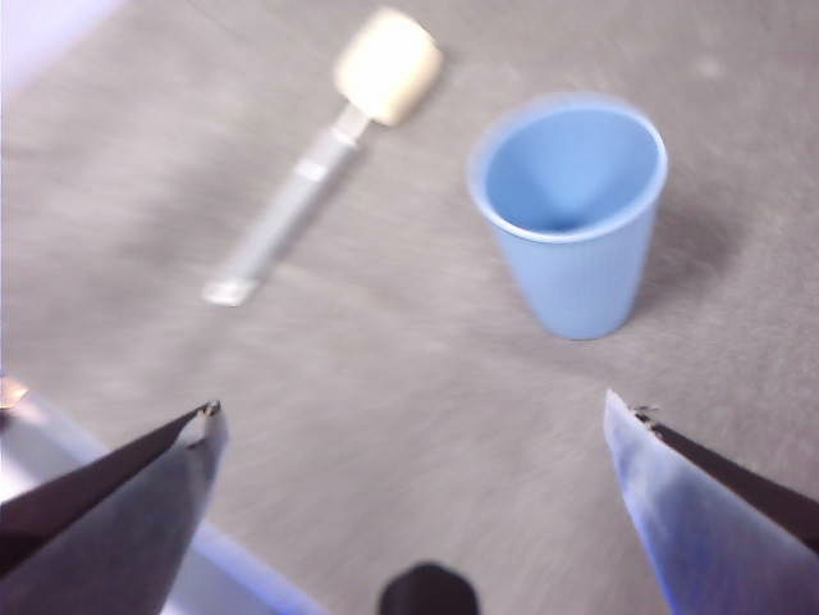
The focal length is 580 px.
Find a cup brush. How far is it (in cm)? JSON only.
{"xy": [335, 140], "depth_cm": 47.3}
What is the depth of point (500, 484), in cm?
29.9
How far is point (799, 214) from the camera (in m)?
0.336
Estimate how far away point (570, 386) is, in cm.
31.7
